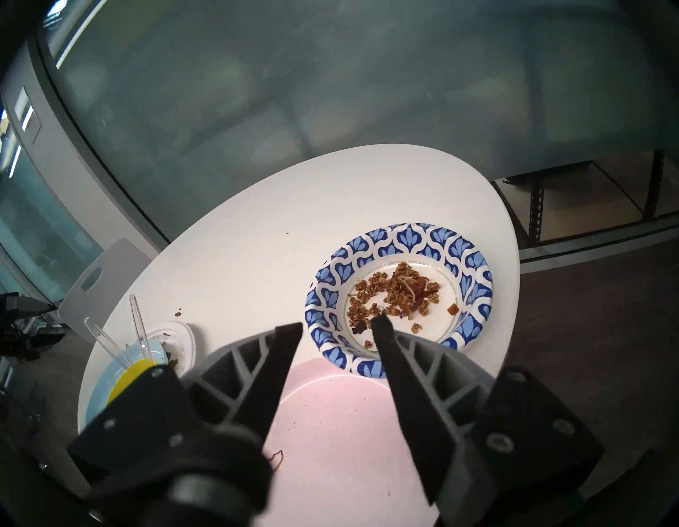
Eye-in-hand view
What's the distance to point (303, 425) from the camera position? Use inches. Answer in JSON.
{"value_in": 8.6}
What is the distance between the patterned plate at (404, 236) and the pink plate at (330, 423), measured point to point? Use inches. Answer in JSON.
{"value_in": 8.2}
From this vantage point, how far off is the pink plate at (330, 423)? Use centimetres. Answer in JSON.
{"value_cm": 21.1}
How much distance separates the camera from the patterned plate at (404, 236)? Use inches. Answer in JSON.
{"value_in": 11.7}
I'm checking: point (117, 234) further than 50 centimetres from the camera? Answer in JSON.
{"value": true}
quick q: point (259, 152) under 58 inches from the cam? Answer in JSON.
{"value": true}
